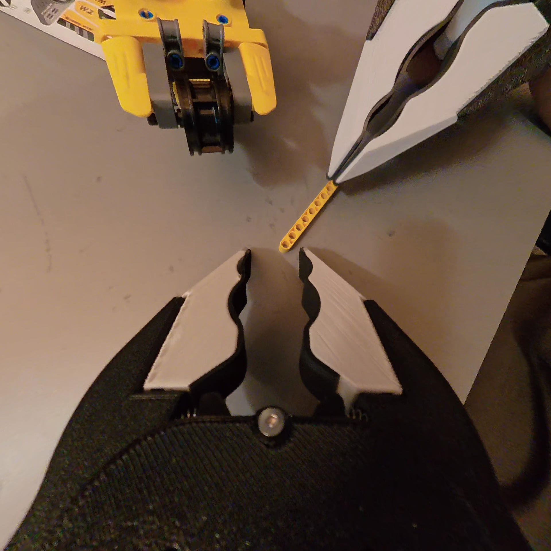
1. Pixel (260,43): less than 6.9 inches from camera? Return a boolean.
true
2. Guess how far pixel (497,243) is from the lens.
about 7.4 inches
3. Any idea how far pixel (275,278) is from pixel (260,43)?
about 4.7 inches
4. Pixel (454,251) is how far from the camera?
about 7.1 inches
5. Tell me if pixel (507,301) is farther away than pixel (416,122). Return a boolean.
true
